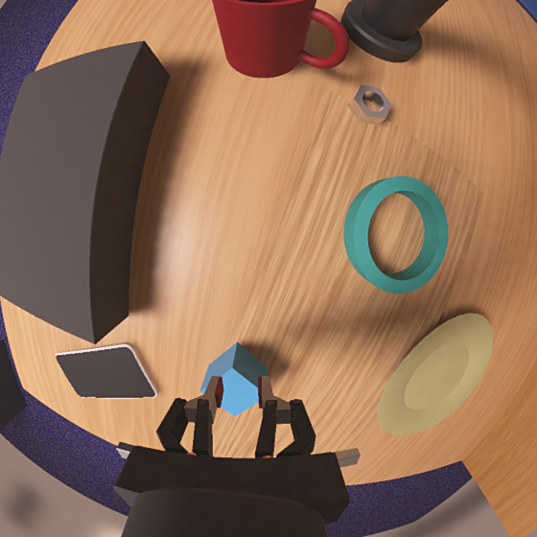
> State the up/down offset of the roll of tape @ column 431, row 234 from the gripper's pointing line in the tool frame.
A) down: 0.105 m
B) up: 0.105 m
B) up: 0.105 m
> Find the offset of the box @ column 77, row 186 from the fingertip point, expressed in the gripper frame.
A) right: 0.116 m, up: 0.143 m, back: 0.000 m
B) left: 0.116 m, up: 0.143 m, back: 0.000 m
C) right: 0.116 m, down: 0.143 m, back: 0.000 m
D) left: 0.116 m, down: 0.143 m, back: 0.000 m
B) left: 0.116 m, up: 0.143 m, back: 0.000 m
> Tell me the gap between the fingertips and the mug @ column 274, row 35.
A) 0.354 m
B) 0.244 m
B) 0.244 m
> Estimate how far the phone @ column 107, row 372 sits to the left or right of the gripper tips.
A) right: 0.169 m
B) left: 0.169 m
B) left: 0.169 m
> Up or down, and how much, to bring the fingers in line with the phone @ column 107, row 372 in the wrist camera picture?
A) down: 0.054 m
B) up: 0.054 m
A) down: 0.054 m
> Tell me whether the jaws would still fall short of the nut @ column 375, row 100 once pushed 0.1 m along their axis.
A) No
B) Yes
A) No
